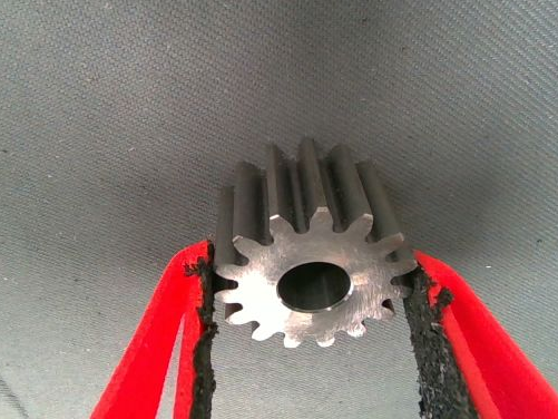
Distance of the small silvery planetary gear from the lens? Roughly is fine.
=> 0.08 metres
the small silvery planetary gear, width
Roughly is fine.
=> 0.04 metres
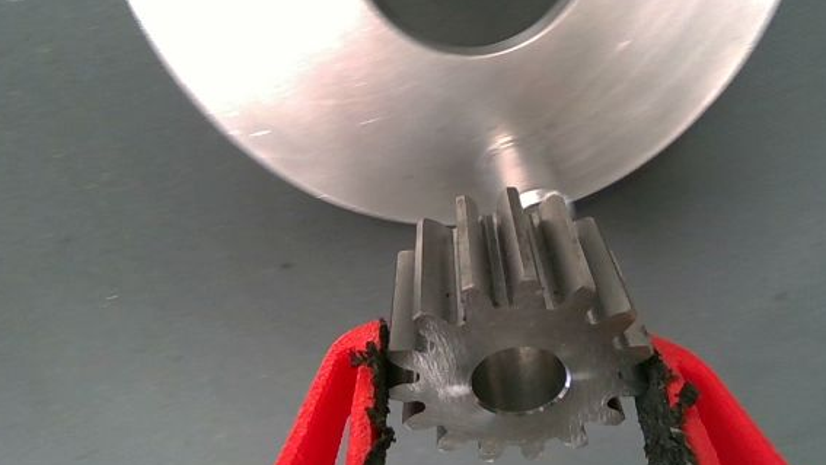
Distance of the shiny silver disc from the lens? Roughly is fine.
=> 0.13 metres
